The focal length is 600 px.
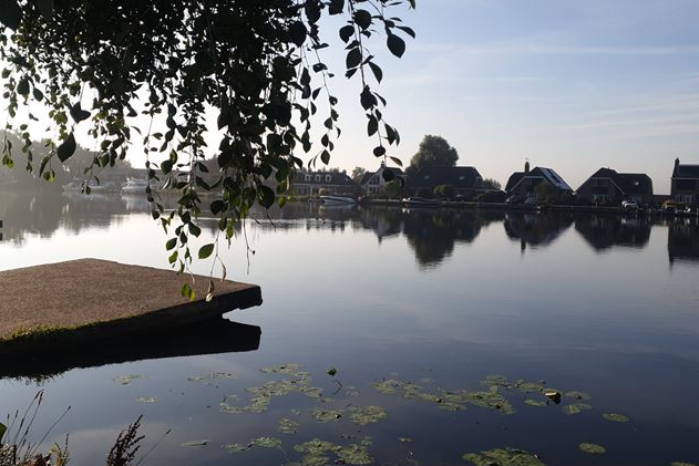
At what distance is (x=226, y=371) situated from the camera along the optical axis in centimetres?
970

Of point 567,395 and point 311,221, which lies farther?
point 311,221

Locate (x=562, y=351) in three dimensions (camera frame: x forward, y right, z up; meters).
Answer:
(11.83, 4.22, -2.35)

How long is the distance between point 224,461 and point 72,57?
445 centimetres

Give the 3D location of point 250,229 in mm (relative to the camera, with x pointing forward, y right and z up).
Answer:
(41750, -6894, 237)

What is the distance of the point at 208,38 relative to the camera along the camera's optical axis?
3194 millimetres

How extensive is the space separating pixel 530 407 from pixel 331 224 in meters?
40.1

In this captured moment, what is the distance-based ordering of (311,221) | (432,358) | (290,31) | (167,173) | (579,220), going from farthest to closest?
(579,220)
(311,221)
(432,358)
(167,173)
(290,31)

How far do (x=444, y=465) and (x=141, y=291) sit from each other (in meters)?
8.26

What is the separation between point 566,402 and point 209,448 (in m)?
5.25

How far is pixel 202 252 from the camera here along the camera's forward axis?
2.64 metres

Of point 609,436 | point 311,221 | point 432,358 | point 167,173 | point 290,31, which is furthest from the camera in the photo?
point 311,221

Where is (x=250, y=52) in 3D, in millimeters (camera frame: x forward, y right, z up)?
(3018, -499, 914)

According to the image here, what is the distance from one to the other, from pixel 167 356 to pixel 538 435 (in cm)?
614

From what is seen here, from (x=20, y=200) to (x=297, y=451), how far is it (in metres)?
82.1

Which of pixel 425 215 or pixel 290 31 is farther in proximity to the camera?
pixel 425 215

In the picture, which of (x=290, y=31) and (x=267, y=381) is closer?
(x=290, y=31)

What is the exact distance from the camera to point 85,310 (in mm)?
10891

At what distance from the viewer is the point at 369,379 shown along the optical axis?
379 inches

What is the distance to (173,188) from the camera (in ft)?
11.4

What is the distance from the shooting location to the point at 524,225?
52271 millimetres

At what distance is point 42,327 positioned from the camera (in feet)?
31.2

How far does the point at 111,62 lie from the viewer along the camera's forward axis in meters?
3.03
